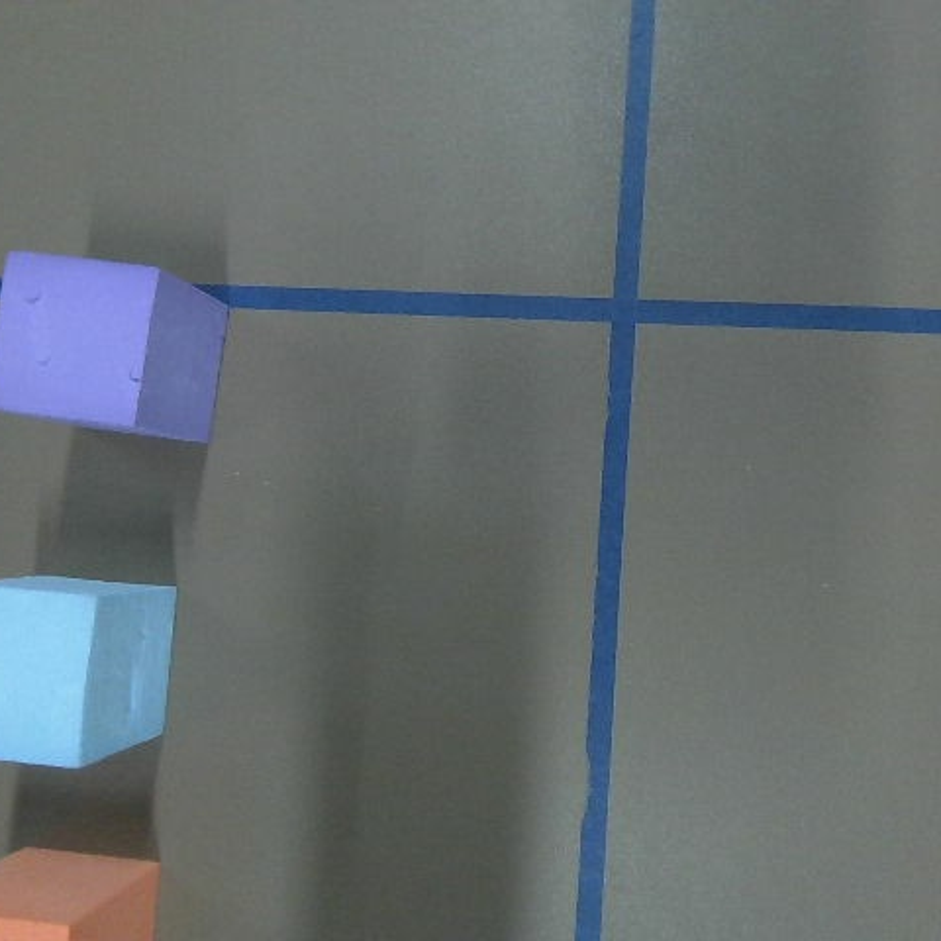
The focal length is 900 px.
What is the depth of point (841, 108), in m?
0.375
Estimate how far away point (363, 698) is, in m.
0.373
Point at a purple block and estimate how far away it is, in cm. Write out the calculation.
Pixel: (102, 344)
Edges: (94, 425), (120, 263)
Size in the image = √((120 − 94)² + (425 − 263)²) = 164 px
True size ≈ 6.1 cm
Depth = focal length × true size / size in the image = 900 × 6.1 / 164 = 33.5 cm
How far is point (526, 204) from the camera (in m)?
0.384
